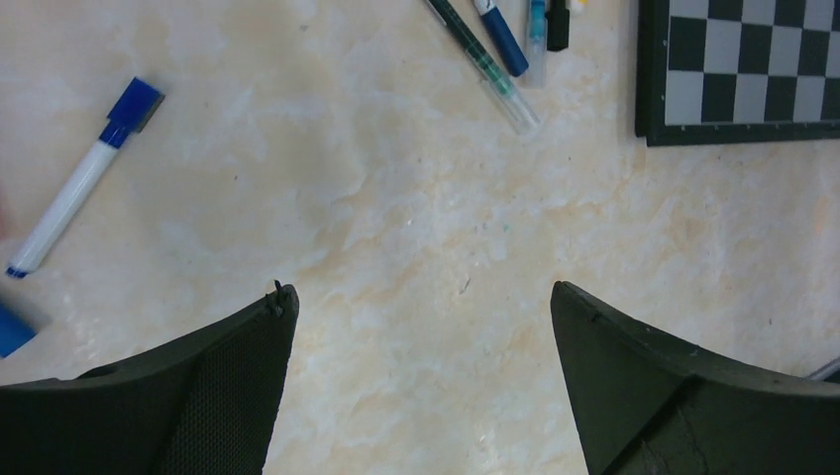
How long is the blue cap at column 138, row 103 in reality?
3 centimetres

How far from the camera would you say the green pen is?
26 centimetres

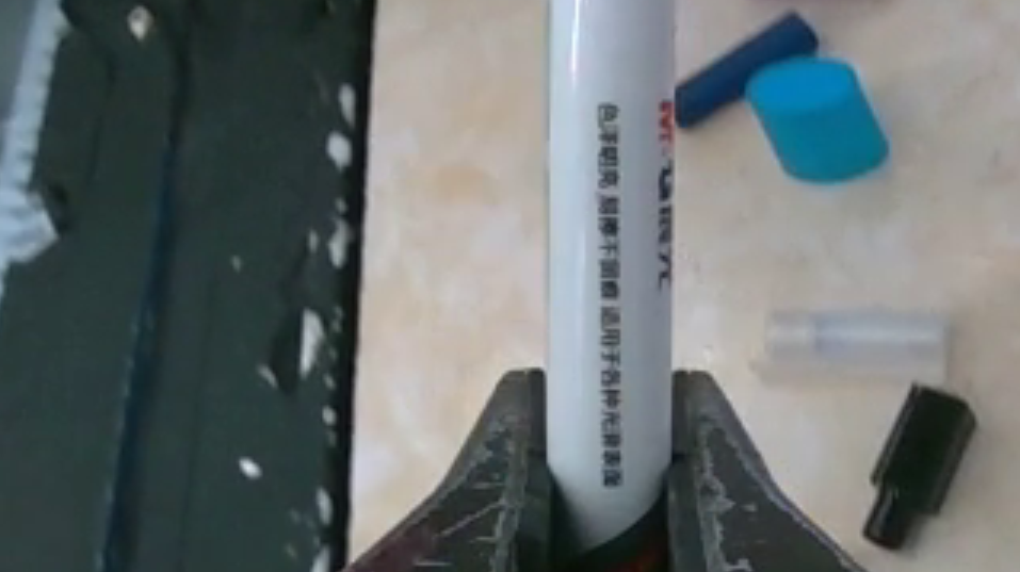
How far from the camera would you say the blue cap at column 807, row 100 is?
31 centimetres

